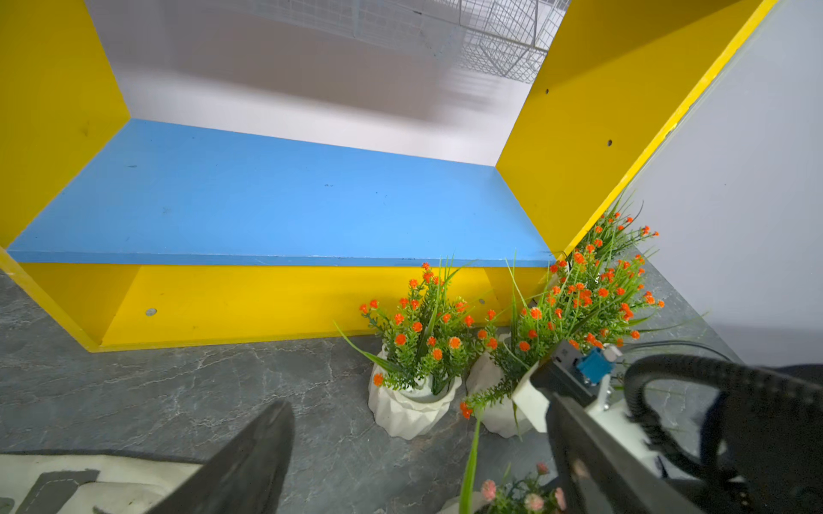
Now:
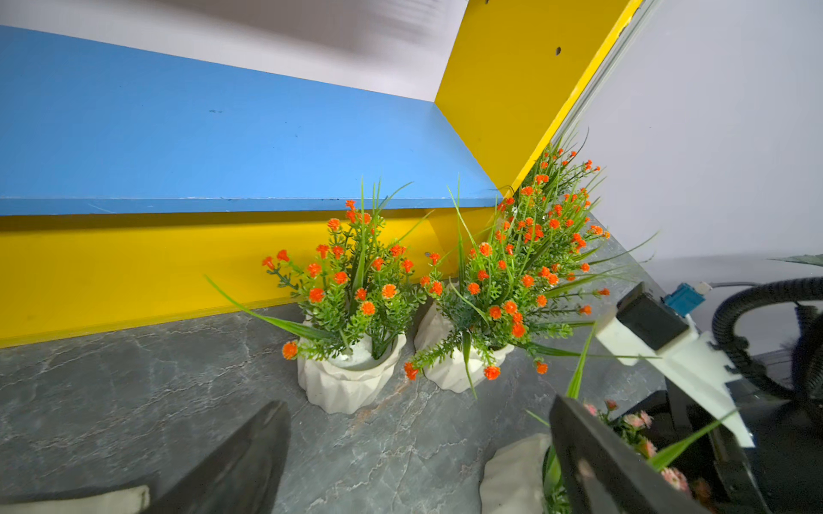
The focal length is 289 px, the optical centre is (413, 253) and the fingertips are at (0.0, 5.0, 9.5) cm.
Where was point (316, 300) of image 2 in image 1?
[400, 343]
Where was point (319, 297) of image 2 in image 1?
[402, 342]
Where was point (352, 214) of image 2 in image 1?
[427, 275]
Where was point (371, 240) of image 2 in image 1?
[441, 297]
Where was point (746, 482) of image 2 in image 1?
out of view
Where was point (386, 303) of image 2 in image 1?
[451, 351]
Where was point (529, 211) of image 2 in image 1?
[580, 276]
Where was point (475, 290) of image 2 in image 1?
[525, 347]
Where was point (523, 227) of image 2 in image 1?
[573, 291]
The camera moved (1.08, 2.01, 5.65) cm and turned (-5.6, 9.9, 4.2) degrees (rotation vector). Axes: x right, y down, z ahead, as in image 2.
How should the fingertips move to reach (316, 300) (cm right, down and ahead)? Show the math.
Match in image 1: (400, 343)
Lens distortion: small
With the camera's turn undone = (400, 343) rotated by (5.6, -9.9, -4.2) degrees = (356, 317)
Disparity in x = 356 - 316 = 40 px
Pixels from centre = 356 - 413 = -57 px
Depth = (focal length * move right - pixels from centre * move ahead) / disparity = (289 * 1.08 - (-57) * 5.65) / 40 = (312.12 - (-322.05)) / 40 = 634.17 / 40 = 15.9 cm
Right of the camera ≈ -5.3 cm
Down from the camera ≈ 2.4 cm
Offset = (right, down, depth) - fingertips = (-5.3, 2.4, 15.9) - (0.0, 5.0, 9.5) = (-5.3, -2.6, 6.4) cm
Would closing now pinch that exact spot? no
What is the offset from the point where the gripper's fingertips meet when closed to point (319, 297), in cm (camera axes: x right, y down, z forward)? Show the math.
Match in image 1: (402, 342)
Lens distortion: small
With the camera's turn undone = (402, 342) rotated by (5.6, -9.9, -4.2) degrees = (358, 316)
Disparity in x = 358 - 319 = 39 px
Pixels from centre = 358 - 413 = -55 px
Depth = (focal length * move right - pixels from centre * move ahead) / disparity = (289 * 1.08 - (-55) * 5.65) / 39 = (312.12 - (-310.75)) / 39 = 622.87 / 39 = 16.0 cm
Right of the camera = (x - centre x) * depth / focal length = (319 - 413) * 16.0 / 289 = -5.2 cm
Down from the camera = (y - centre y) * depth / focal length = (297 - 253) * 16.0 / 289 = 2.4 cm
Offset = (right, down, depth) - fingertips = (-5.2, 2.4, 16.0) - (0.0, 5.0, 9.5) = (-5.2, -2.6, 6.5) cm
Would closing now pinch that exact spot? no
